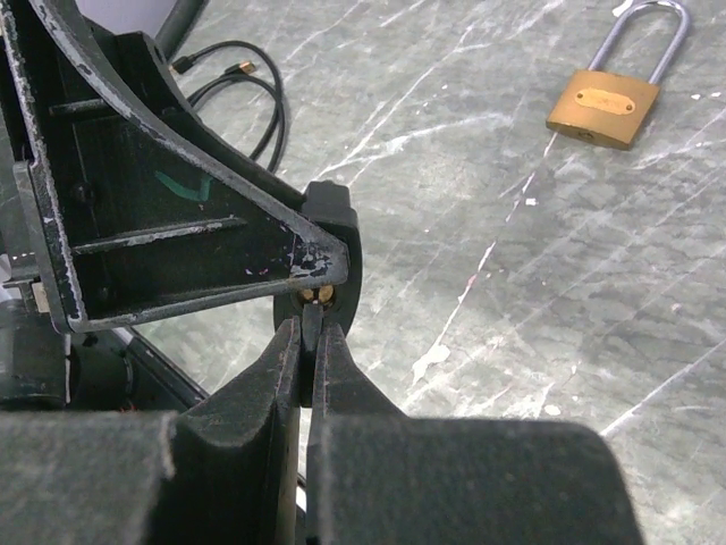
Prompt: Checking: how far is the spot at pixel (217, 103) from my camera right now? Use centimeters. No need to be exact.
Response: roughly 51 centimetres

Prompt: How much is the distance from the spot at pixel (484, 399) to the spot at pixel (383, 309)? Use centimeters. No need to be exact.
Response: roughly 10 centimetres

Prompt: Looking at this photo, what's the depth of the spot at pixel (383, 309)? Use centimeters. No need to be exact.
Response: roughly 37 centimetres

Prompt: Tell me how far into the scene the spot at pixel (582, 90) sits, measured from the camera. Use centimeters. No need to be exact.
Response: roughly 35 centimetres

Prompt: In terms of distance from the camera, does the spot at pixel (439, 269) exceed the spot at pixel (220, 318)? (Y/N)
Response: N

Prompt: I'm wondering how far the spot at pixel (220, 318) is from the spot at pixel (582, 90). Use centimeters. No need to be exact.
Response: roughly 33 centimetres

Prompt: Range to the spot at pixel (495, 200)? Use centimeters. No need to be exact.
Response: roughly 37 centimetres

